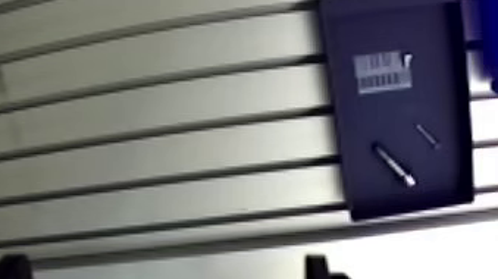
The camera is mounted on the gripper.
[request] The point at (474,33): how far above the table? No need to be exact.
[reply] It's 0 centimeters up.
